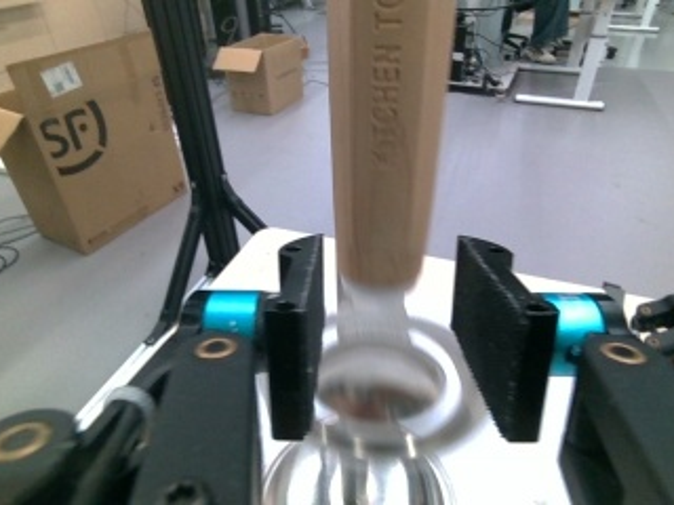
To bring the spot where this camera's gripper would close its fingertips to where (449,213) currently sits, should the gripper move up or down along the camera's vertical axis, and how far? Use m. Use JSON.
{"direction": "up", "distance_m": 0.165}

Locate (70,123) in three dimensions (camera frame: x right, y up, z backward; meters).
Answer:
(-0.832, 0.405, -1.434)

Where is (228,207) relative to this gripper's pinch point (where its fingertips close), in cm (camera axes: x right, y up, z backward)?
(-33.8, 14.4, -127.2)

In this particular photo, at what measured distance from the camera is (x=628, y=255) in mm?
1603

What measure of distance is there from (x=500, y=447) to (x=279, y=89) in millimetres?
2669

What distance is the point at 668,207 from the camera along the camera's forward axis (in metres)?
1.855

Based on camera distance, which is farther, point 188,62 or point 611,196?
point 611,196

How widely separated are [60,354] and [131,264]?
0.407 m

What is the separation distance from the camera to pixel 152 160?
69.77 inches

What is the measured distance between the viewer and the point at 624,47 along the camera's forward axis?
4065 mm

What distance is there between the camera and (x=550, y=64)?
3.500 meters

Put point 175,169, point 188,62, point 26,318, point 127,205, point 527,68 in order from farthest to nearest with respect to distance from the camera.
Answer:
point 527,68 > point 175,169 > point 127,205 > point 26,318 > point 188,62

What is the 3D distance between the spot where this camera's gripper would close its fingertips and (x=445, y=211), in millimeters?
1802

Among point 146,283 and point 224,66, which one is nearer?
point 146,283

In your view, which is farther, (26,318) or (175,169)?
(175,169)

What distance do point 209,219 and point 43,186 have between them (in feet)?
1.974

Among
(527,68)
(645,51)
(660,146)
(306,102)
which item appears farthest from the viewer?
(645,51)

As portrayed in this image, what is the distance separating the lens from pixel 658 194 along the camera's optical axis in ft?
6.362

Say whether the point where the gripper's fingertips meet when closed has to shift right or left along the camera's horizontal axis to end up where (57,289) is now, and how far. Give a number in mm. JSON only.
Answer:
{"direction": "left", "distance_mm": 917}

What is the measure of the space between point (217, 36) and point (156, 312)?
2698 millimetres

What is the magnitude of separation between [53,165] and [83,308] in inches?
17.88

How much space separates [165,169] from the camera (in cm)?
184.4

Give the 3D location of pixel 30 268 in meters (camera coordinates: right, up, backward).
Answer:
(-1.053, -0.054, -1.581)

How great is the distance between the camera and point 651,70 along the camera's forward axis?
345.8cm

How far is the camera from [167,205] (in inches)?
74.95

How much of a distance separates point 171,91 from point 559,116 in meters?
2.360

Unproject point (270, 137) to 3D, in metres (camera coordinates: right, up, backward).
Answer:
(-0.358, 0.620, -2.479)
